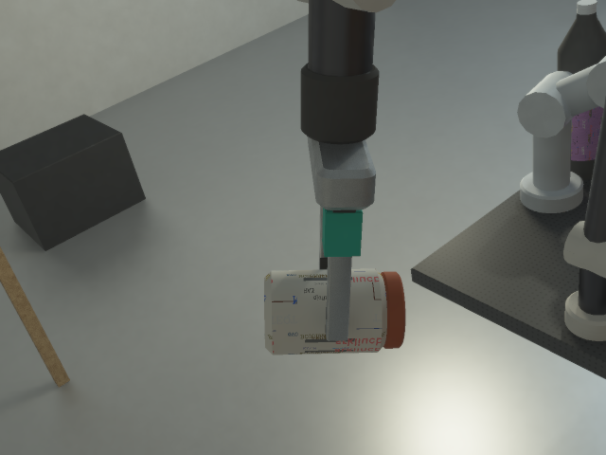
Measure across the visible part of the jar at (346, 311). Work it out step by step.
Real span ≈ 11.3 cm
Edge pixels: (264, 313), (404, 310)
Span in the image = √((404 − 264)² + (313 − 310)²) = 140 px
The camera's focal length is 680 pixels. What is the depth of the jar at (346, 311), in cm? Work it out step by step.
Depth = focal length × real span / span in the image = 680 × 11.3 / 140 = 54.9 cm
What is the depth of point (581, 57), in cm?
112.1
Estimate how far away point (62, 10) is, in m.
3.799
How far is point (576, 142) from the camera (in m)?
1.207
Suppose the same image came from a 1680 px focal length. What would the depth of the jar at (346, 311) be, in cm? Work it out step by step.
Depth = focal length × real span / span in the image = 1680 × 11.3 / 140 = 135.6 cm
